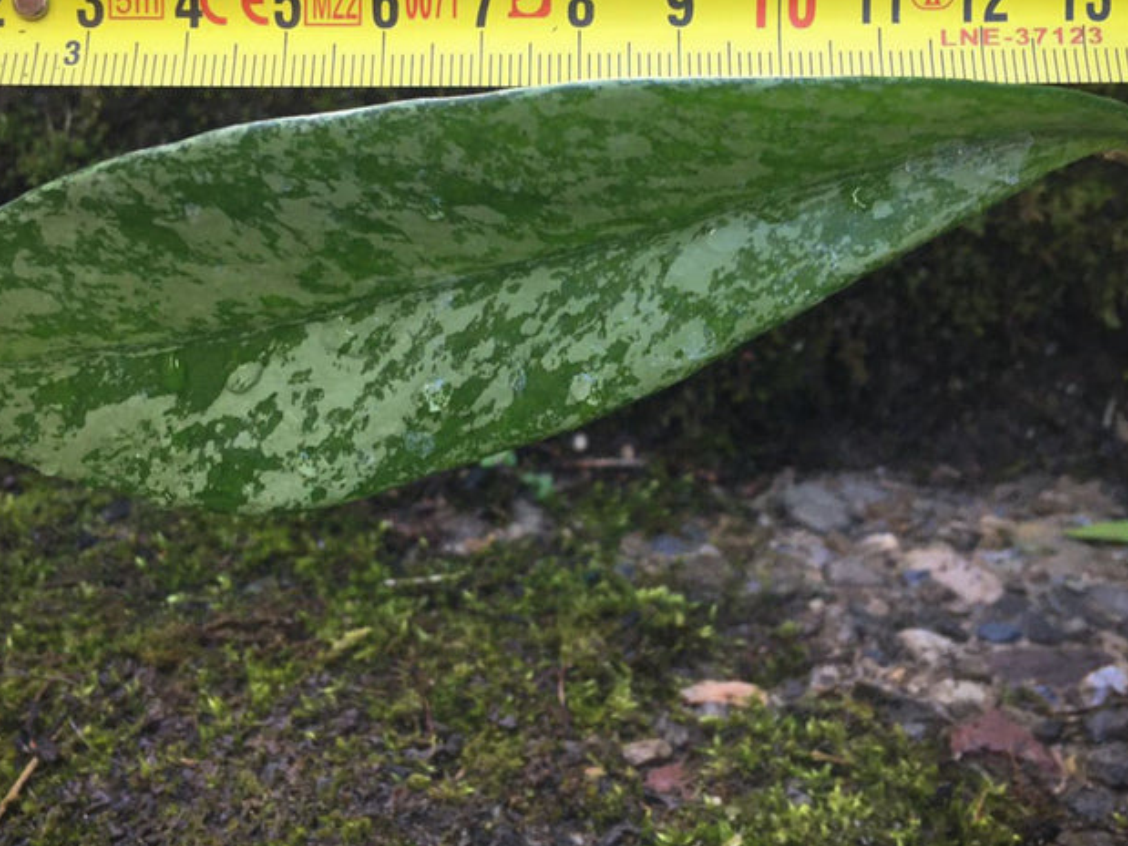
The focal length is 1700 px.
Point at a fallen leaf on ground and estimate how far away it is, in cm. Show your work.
Pixel: (1003, 741)
Endpoints: (955, 726), (1063, 768)
Apparent size = √((1063 − 955)² + (768 − 726)²) = 116 px
Actual size ≈ 1.3 cm
Distance from the camera = focal length × actual size ÷ apparent size = 1700 × 1.3 ÷ 116 = 19.1 cm
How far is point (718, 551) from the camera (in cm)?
21.8
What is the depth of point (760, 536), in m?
0.223
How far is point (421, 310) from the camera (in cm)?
14.0
